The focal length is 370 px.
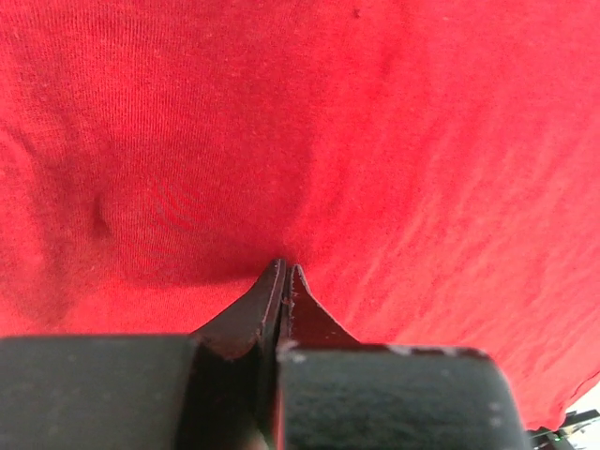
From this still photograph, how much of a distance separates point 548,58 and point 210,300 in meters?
0.150

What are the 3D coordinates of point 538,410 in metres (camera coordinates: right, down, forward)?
(0.266, 0.200, 0.403)

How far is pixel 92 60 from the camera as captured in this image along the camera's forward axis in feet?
0.278

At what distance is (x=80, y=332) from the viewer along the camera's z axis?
137 millimetres

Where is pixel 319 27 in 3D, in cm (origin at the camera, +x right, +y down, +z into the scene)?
(0.6, -5.3, 9.7)

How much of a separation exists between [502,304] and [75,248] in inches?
8.86

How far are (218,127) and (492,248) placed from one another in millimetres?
149

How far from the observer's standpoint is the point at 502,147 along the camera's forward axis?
0.469ft

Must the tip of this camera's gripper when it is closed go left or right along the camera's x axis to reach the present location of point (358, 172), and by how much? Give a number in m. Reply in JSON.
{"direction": "right", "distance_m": 0.026}

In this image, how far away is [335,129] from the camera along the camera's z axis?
116 mm

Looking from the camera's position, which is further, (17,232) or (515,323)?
(515,323)

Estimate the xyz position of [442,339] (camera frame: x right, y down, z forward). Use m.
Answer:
(0.090, 0.069, 0.229)

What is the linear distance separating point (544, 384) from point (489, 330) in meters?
0.175

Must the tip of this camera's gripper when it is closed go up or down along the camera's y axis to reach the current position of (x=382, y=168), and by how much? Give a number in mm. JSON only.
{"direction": "up", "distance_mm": 39}

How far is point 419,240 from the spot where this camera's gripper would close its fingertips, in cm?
6.1

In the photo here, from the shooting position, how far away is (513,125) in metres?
0.137

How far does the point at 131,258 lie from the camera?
12.4 cm

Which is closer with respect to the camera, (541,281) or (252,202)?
(252,202)

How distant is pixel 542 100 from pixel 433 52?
0.055m

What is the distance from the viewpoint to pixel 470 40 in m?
0.111

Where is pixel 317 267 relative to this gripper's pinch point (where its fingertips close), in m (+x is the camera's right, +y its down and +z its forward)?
(0.013, -0.001, 0.005)

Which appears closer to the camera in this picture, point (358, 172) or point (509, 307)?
point (358, 172)

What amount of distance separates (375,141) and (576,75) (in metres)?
0.079

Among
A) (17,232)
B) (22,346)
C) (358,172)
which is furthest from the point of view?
(358,172)

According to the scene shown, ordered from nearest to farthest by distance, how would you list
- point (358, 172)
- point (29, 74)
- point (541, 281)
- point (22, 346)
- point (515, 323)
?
point (22, 346) → point (29, 74) → point (358, 172) → point (541, 281) → point (515, 323)

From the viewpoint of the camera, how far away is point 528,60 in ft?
0.399

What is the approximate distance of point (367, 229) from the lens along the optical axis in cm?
14.8
